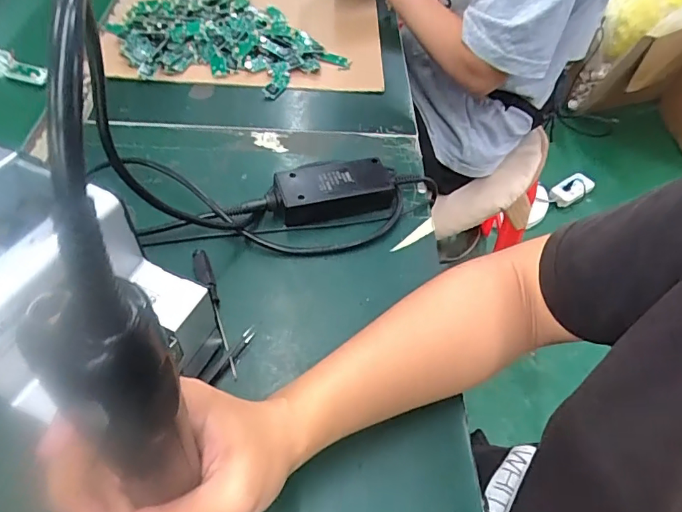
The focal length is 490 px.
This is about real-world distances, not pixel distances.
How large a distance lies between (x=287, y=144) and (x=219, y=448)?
0.396 metres

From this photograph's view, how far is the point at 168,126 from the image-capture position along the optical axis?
57.8cm

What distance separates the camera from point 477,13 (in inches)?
26.69

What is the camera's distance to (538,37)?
0.653m

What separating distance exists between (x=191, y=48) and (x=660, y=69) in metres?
1.844

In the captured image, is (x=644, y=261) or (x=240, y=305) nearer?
(x=644, y=261)

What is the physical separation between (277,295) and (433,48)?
523 millimetres

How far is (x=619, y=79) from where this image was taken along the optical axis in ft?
5.749

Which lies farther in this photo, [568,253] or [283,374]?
[283,374]

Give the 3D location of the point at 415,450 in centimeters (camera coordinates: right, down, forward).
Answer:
(5.5, 14.3, 35.9)

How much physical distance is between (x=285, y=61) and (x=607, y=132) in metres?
1.779

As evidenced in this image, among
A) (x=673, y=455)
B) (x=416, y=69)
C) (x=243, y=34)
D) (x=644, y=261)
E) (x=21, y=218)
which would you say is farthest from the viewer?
(x=416, y=69)

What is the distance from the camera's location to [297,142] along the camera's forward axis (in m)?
0.578

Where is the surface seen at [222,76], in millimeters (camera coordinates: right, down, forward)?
(-154, -234, 635)

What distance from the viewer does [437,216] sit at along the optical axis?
936mm

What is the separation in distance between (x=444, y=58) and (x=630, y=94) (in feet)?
4.761

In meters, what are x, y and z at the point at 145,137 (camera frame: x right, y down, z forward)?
(-0.228, -0.138, 0.566)

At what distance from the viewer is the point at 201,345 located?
0.392 m

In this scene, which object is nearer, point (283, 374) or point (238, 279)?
point (283, 374)

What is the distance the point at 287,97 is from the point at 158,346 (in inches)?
20.32

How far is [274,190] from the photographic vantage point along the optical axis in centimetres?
48.7

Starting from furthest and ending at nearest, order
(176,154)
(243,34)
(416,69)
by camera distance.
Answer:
(416,69) → (243,34) → (176,154)

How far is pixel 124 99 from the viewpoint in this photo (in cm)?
59.5
